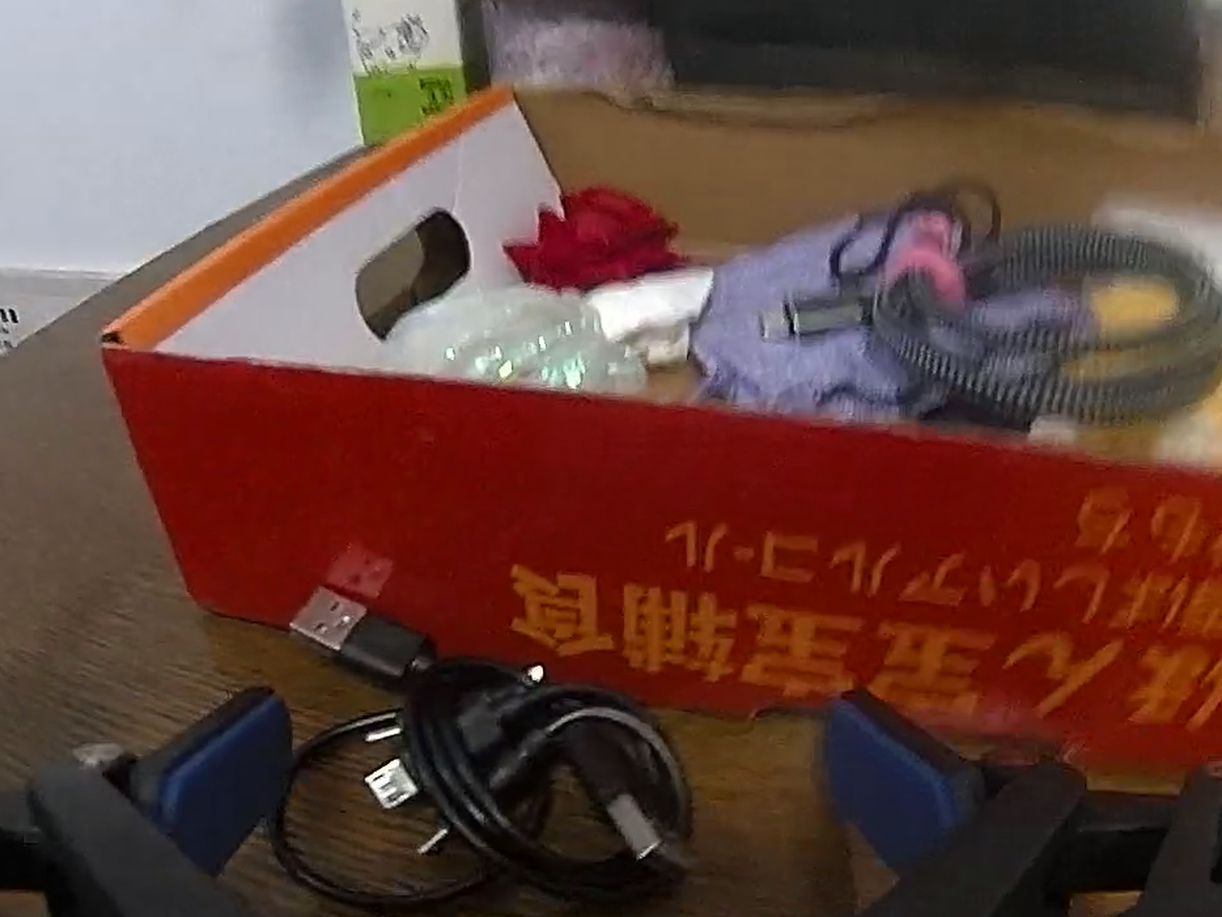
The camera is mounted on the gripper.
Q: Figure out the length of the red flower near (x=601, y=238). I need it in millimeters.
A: 55 millimeters end to end.
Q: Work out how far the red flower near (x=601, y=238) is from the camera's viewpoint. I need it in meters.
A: 0.307 meters from the camera.
